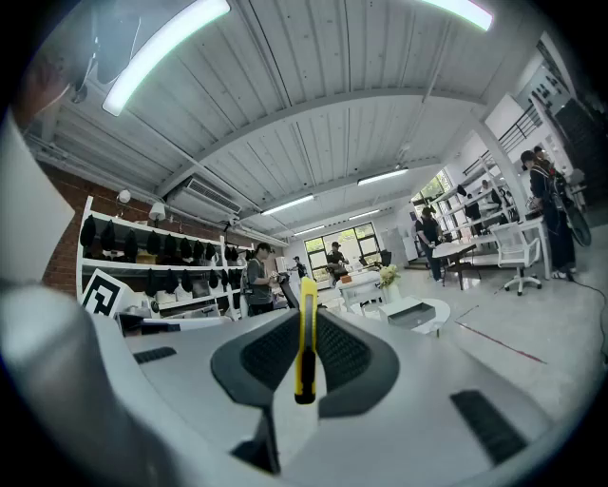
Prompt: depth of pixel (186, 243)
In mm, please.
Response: Roughly 1505 mm.

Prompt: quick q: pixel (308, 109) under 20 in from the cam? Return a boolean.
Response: False

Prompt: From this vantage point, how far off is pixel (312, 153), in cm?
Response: It's 216.2 cm away.

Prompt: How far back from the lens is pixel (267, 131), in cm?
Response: Estimated at 139.5 cm.

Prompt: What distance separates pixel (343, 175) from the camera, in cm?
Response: Somewhere near 297.6 cm.

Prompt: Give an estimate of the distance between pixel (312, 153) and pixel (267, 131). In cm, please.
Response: ~94.5 cm

